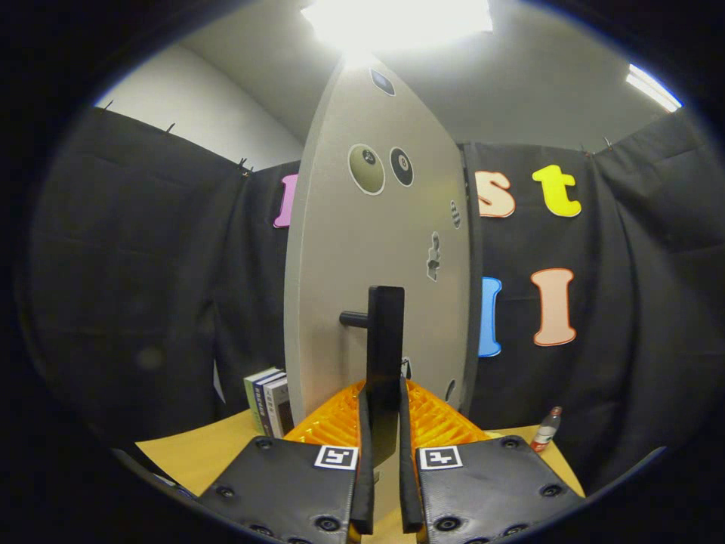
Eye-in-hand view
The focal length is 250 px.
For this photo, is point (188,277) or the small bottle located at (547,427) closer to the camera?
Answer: The small bottle located at (547,427)
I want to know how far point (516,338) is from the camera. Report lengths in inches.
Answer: 27.9in
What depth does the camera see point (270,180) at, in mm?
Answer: 1198mm
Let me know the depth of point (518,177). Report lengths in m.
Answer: 0.790m
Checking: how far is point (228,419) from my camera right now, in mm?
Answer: 669mm
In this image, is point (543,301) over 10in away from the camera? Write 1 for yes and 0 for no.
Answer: 1
